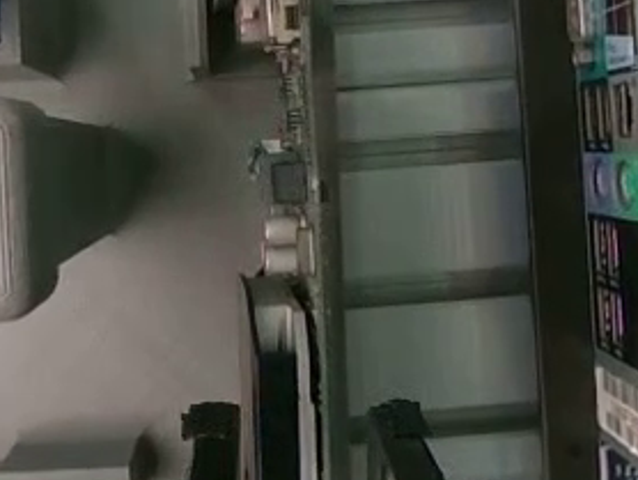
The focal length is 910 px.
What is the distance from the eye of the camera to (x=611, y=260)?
23.5 cm

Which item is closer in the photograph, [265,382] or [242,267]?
[265,382]

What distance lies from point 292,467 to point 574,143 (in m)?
0.12

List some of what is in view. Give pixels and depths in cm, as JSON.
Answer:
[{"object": "gpu", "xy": [281, 400], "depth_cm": 18.2}]

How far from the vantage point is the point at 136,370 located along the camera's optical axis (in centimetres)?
25.8

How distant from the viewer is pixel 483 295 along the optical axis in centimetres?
26.9

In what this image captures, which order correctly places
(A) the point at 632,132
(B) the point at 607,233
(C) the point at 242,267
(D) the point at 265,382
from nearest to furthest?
(D) the point at 265,382, (A) the point at 632,132, (B) the point at 607,233, (C) the point at 242,267

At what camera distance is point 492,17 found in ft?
0.85

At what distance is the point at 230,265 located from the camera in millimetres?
256

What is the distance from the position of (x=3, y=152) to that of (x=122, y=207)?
0.14 metres

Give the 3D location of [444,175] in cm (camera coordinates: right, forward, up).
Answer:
(3.6, 26.4, 1.9)

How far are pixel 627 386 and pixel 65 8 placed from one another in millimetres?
178

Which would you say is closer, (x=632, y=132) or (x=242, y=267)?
(x=632, y=132)

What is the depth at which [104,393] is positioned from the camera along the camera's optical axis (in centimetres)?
25.7

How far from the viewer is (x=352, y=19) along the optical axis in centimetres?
25.8

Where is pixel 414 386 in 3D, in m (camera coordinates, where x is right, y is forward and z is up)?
(0.027, 0.270, -0.042)

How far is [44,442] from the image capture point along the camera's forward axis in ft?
0.84

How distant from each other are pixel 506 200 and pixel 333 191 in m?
0.05
